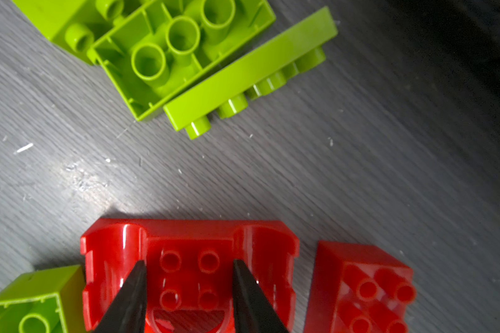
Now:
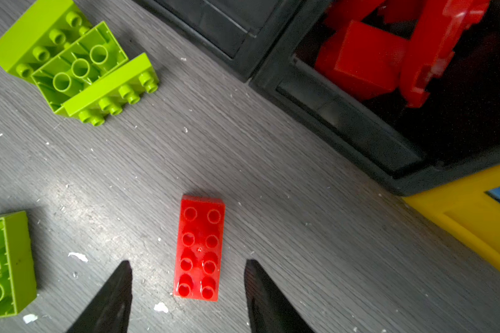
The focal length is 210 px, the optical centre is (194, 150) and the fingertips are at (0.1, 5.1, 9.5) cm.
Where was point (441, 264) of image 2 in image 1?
out of view
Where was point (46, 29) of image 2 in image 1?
out of view
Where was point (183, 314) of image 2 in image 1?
out of view
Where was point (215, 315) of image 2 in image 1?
out of view
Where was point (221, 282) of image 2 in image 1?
out of view
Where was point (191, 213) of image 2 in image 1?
[368, 289]
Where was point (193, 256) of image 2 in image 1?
out of view
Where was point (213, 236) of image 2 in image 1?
[400, 324]
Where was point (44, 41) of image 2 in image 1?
out of view
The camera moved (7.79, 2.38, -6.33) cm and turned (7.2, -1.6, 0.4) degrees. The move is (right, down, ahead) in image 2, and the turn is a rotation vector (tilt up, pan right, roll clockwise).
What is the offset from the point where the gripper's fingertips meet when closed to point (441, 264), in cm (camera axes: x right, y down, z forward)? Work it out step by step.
Same point in image 1: out of view, so can't triangulate
Depth by eye ~ 15.5 cm
Right of the camera ~ 18.3 cm
Down from the camera ~ 7.9 cm
From the fingertips = (right, down, depth) - fingertips = (18.3, 7.9, 15.5) - (0.1, 5.1, 9.5) = (18.2, 2.8, 6.0) cm
Between the fingers? no
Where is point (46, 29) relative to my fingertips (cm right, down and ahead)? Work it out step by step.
Same point in image 1: out of view, so can't triangulate
Depth by eye ~ 13.9 cm
Right of the camera ~ -9.8 cm
Down from the camera ~ -7.5 cm
From the fingertips = (right, down, depth) - fingertips = (-9.8, -7.5, 13.9) - (0.1, 5.1, 9.5) = (-9.9, -12.6, 4.4) cm
Between the fingers? no
